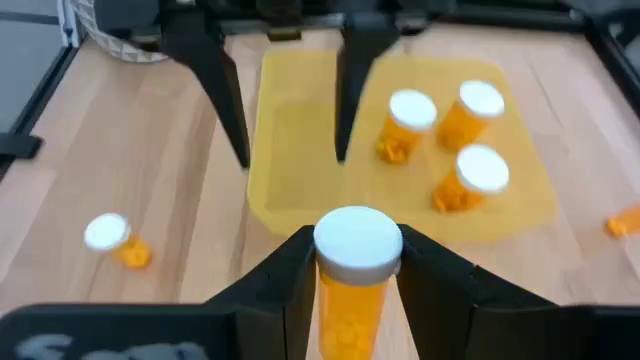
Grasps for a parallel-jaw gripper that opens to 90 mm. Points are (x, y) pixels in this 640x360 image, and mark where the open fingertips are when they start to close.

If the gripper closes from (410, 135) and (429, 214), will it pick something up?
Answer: No

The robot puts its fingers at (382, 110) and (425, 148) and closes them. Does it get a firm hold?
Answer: Yes

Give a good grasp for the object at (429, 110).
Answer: [[373, 116], [435, 142]]

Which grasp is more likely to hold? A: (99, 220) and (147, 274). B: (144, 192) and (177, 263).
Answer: A

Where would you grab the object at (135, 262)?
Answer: [[98, 271], [149, 221]]

